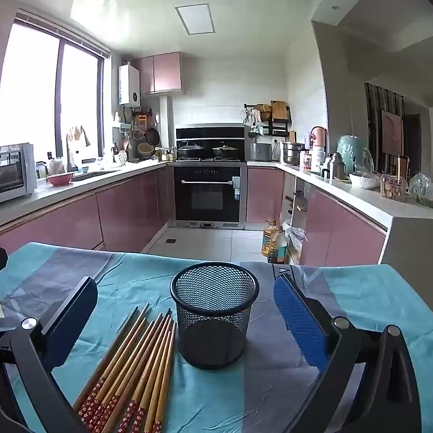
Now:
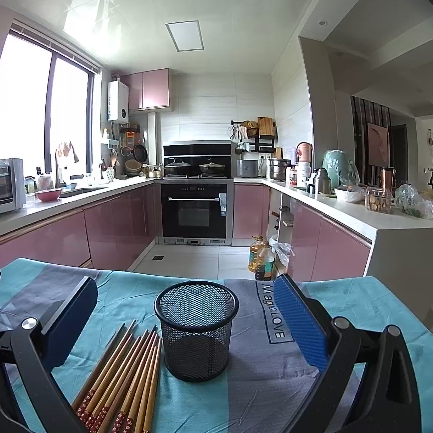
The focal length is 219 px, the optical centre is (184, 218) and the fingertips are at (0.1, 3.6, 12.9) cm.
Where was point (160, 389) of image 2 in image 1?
[173, 377]
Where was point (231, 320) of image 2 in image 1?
[251, 304]
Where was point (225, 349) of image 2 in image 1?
[242, 336]
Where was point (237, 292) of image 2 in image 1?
[256, 274]
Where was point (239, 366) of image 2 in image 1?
[256, 354]
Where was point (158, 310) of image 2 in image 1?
[174, 293]
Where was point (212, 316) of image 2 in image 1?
[227, 302]
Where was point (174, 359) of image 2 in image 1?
[189, 345]
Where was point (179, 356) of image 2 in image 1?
[194, 342]
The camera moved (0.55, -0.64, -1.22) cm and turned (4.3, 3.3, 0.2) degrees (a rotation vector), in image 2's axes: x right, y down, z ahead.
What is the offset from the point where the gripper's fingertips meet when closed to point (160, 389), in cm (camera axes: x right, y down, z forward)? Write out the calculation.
Match in image 1: (173, 377)
Lens distortion: too large to triangulate
Depth by eye ≈ 18.6 cm
Right of the camera ≈ -2.7 cm
Down from the camera ≈ 19.0 cm
From the fingertips = (right, down, depth) − fingertips = (-2.7, 19.0, 18.6) − (0.1, 3.6, 12.9) = (-2.8, 15.4, 5.7) cm
Would closing now pinch that exact spot? no
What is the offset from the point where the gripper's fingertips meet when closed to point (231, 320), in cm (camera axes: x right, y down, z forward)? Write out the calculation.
Match in image 1: (251, 304)
Lens distortion: too large to triangulate
Depth by eye ≈ 18.5 cm
Right of the camera ≈ 4.4 cm
Down from the camera ≈ 9.6 cm
From the fingertips = (right, down, depth) − fingertips = (4.4, 9.6, 18.5) − (0.1, 3.6, 12.9) = (4.3, 6.0, 5.6) cm
Would closing now pinch that exact spot? no
